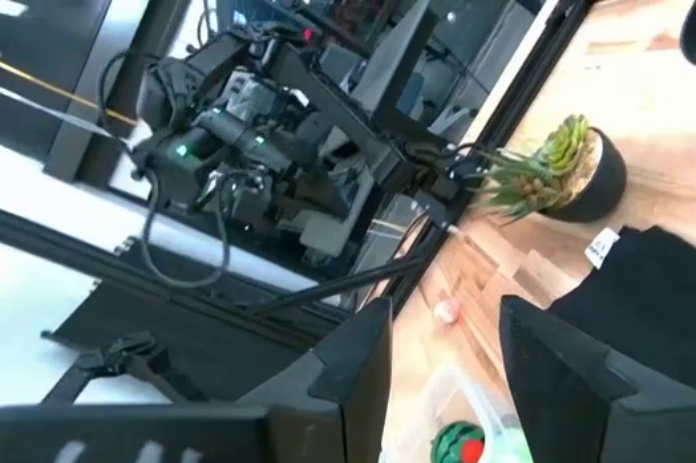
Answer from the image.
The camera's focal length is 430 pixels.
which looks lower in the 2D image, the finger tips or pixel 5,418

Pixel 5,418.

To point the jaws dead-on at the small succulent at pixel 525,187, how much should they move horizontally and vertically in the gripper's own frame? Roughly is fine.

Right: 10 cm, down: 5 cm.

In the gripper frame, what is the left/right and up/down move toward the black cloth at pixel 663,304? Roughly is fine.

Right: 19 cm, down: 11 cm.

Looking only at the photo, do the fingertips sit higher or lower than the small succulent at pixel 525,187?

Lower.

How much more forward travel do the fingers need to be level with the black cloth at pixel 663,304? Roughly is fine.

20 cm.

